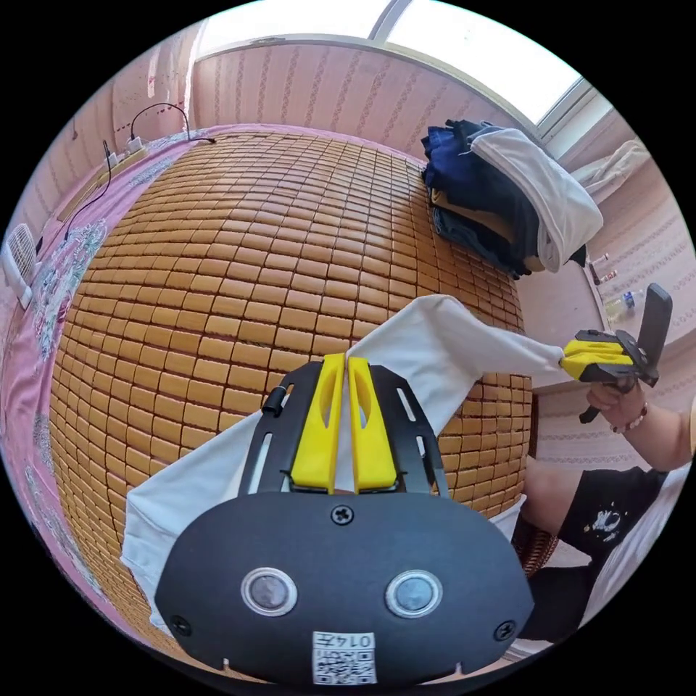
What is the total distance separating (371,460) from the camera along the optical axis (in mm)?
66

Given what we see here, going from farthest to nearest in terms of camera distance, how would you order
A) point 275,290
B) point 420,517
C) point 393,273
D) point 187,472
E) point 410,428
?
point 393,273
point 275,290
point 187,472
point 410,428
point 420,517

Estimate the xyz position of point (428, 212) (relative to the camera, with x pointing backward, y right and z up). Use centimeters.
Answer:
(-31.9, 14.7, 27.5)

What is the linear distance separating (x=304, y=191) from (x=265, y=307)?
0.22m

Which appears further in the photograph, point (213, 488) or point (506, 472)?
point (506, 472)

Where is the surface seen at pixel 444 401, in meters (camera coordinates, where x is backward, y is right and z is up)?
(-0.221, 0.109, -0.053)

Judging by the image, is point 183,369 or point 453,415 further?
point 453,415

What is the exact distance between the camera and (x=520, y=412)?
10.01 inches

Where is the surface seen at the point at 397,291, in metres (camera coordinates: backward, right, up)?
(-0.242, 0.057, 0.080)

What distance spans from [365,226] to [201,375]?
0.917 ft

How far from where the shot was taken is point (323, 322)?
0.21 meters

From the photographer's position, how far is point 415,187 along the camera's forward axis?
33.8 cm

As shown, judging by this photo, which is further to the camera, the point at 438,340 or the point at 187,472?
the point at 438,340

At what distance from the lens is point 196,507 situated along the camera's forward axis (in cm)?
11.9

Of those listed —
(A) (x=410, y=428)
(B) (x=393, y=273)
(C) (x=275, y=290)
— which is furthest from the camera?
(B) (x=393, y=273)

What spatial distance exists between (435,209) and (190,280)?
41.3cm

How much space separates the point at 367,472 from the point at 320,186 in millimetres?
384

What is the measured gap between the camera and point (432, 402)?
8.57 inches

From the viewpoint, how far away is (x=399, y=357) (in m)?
0.22

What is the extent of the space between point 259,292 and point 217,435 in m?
0.15

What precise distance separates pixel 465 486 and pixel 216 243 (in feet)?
1.42

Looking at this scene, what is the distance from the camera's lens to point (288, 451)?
0.07 metres

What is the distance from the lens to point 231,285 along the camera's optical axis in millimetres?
190
